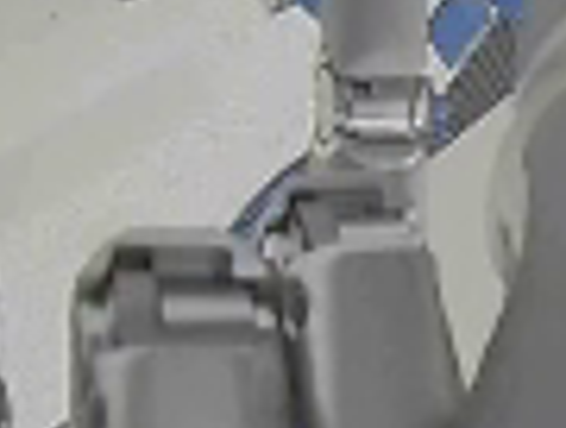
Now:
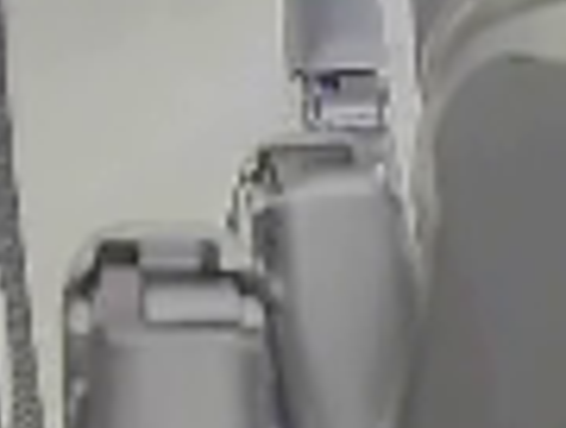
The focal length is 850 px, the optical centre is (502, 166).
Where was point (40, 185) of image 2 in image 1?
out of view
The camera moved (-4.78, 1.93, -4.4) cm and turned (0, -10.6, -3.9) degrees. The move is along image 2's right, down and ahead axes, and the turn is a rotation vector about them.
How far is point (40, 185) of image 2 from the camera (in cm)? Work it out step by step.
Same point in image 1: out of view, so can't triangulate
Depth by eye ≈ 14.6 cm
